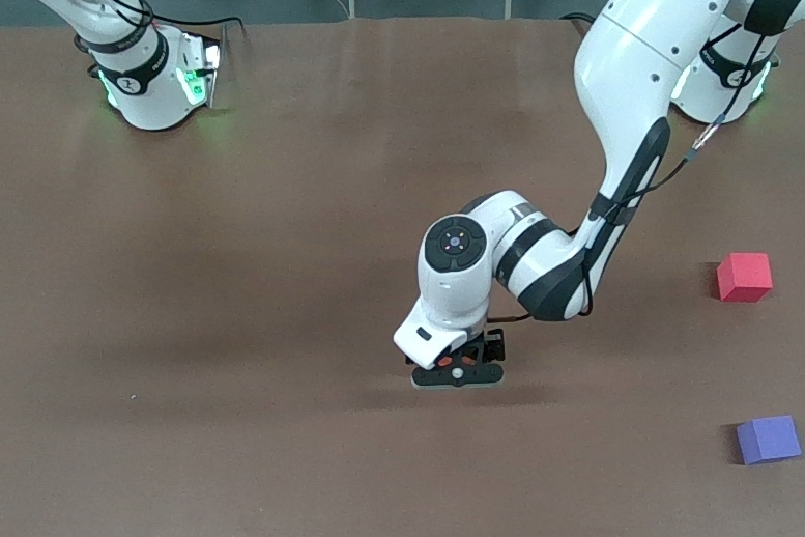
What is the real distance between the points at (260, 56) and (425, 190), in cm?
45.0
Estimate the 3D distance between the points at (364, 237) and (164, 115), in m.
0.451
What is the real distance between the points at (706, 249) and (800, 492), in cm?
42.3
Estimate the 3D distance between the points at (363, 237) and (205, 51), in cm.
53.3
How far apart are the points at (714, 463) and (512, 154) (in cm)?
63.6
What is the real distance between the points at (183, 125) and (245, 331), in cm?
44.4
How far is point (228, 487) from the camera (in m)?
1.057
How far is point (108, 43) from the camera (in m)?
1.096
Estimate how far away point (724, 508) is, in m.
1.032
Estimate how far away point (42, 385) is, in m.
1.119
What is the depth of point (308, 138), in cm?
128.5
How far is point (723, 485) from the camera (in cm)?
104.5
